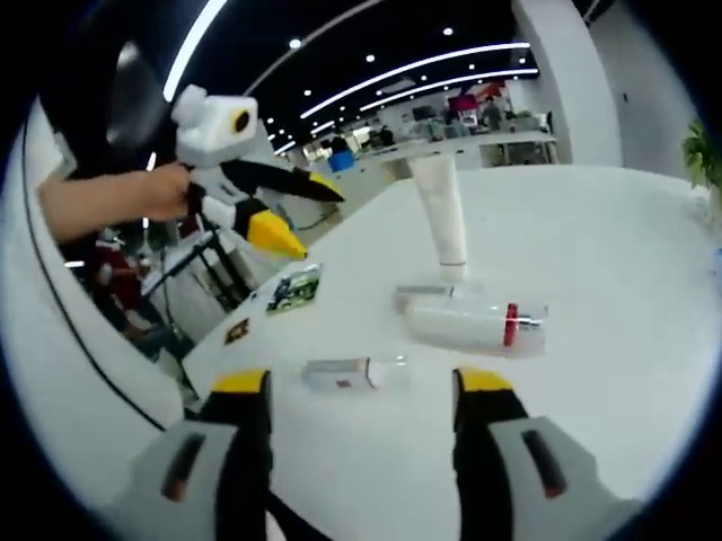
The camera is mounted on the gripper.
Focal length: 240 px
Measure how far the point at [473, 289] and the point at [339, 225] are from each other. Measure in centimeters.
58.3 centimeters.
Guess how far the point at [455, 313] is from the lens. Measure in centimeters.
24.8 centimeters.
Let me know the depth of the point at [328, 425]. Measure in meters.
0.204 meters.
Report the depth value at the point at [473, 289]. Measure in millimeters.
278 millimeters.
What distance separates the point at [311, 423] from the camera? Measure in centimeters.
21.0 centimeters.
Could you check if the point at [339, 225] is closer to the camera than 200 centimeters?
Yes.
